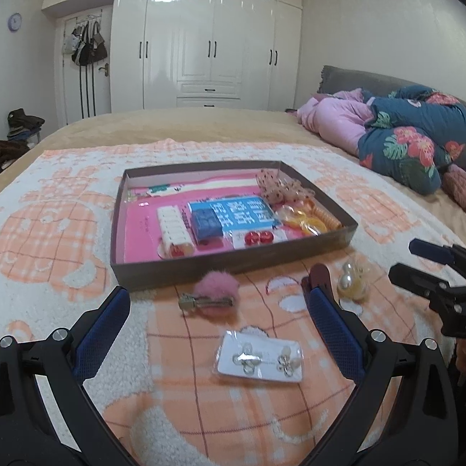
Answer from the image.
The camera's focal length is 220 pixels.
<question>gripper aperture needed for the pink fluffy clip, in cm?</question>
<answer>Maybe 3.9 centimeters.</answer>
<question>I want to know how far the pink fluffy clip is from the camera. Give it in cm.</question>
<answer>Its depth is about 17.1 centimeters.</answer>
